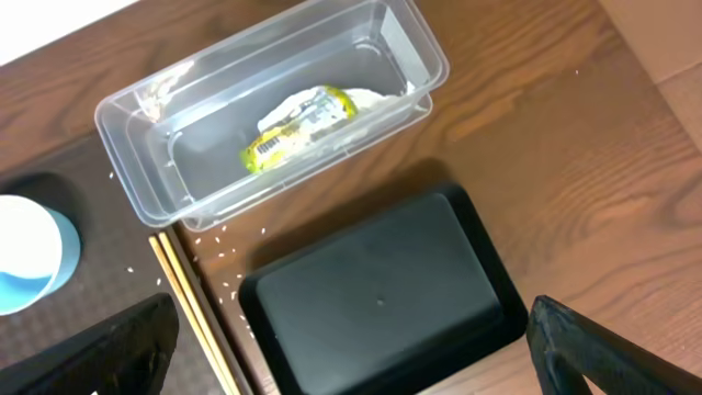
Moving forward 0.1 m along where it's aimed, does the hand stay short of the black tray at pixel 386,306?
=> Yes
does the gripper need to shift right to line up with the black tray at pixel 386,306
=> Yes
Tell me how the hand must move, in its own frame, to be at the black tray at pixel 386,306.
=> 0.043 m right, 0.212 m down, 0.245 m forward
